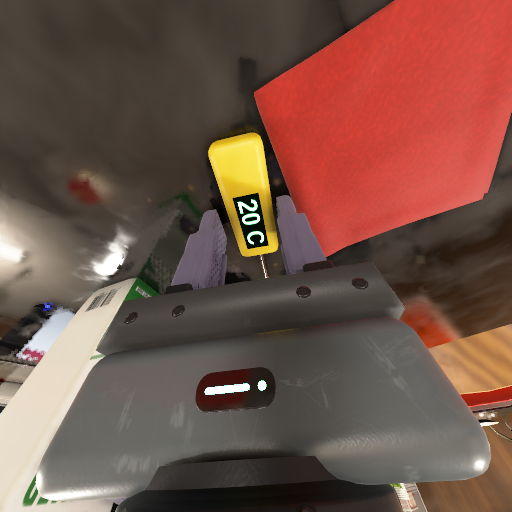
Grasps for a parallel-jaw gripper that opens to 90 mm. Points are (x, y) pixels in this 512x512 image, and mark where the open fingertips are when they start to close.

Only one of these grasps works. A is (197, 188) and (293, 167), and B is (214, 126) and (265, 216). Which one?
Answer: A

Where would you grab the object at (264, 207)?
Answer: [[215, 209], [286, 194]]

